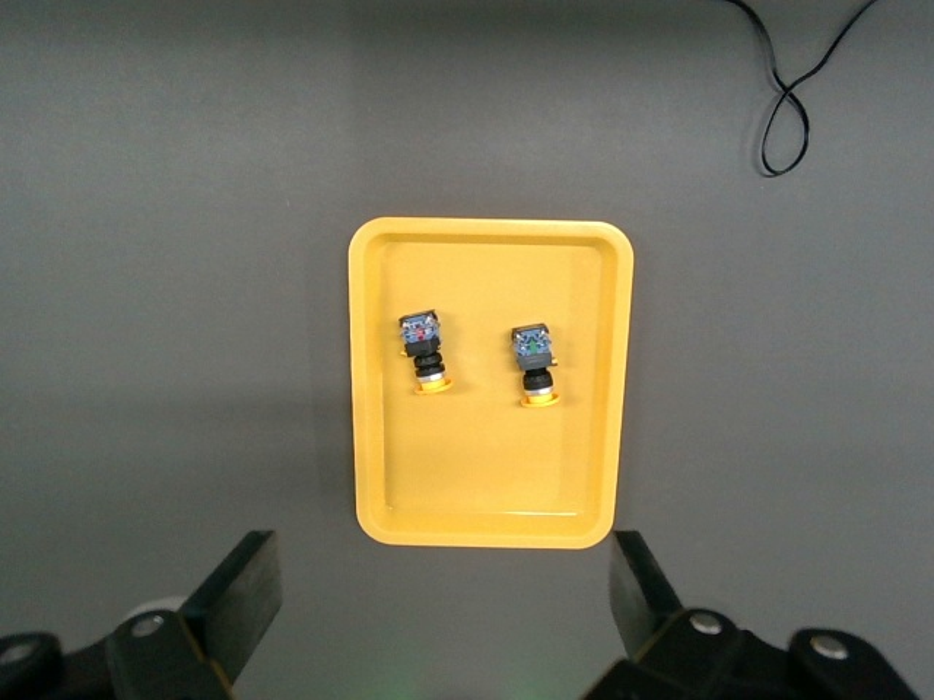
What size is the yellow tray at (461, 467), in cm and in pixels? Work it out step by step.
True size ≈ 33.6 cm
Edges: (484, 546), (491, 221)
Size in pixels = sqrt((491 - 484)^2 + (546 - 221)^2) = 325 px
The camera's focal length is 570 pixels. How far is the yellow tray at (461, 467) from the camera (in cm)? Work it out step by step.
Distance = focal length * true size / size in pixels = 570 * 33.6 / 325 = 58.9 cm
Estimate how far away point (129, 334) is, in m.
0.578
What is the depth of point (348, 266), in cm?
55.8
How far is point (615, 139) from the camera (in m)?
0.525
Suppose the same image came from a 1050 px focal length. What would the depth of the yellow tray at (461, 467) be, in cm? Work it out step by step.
Distance = focal length * true size / size in pixels = 1050 * 33.6 / 325 = 108.6 cm
